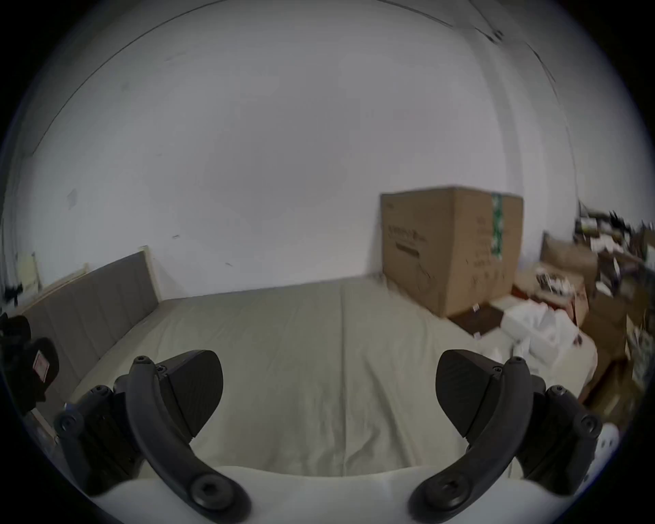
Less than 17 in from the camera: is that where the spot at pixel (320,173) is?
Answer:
no
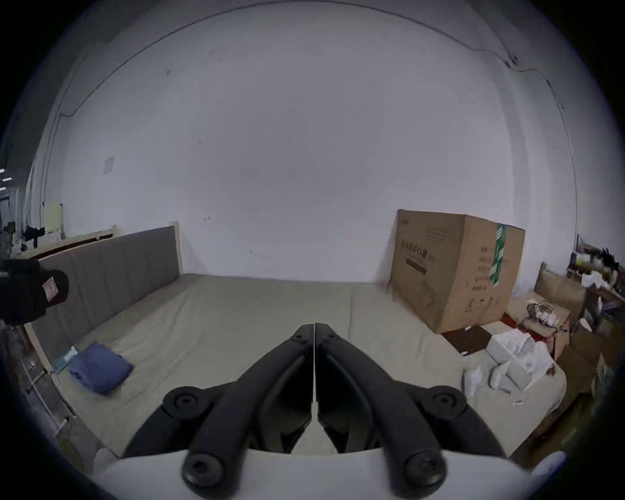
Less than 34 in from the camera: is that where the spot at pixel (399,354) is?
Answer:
yes
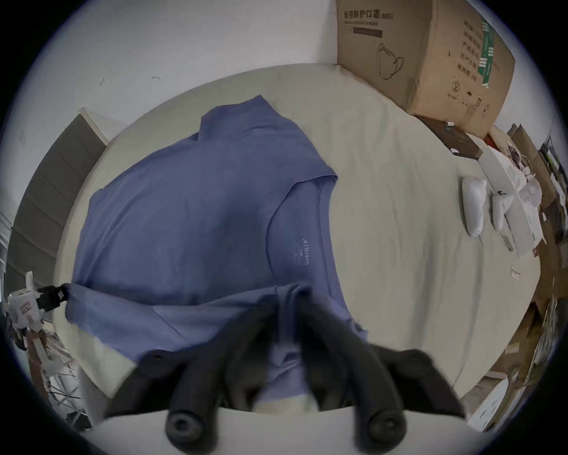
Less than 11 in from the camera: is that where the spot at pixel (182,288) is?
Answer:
yes
